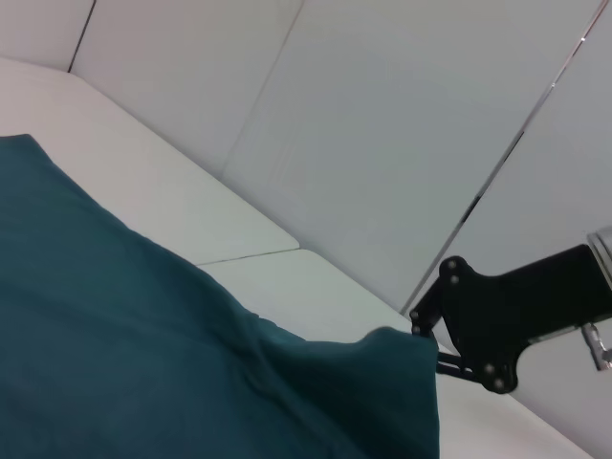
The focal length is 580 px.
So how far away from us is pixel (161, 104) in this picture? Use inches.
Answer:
41.5
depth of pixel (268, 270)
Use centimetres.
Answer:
76.2
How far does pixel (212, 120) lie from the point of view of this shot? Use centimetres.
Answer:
100.2
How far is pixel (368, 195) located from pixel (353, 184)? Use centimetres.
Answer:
3.0
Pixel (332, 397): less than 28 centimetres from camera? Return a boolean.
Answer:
False
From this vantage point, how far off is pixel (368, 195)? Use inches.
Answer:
34.2
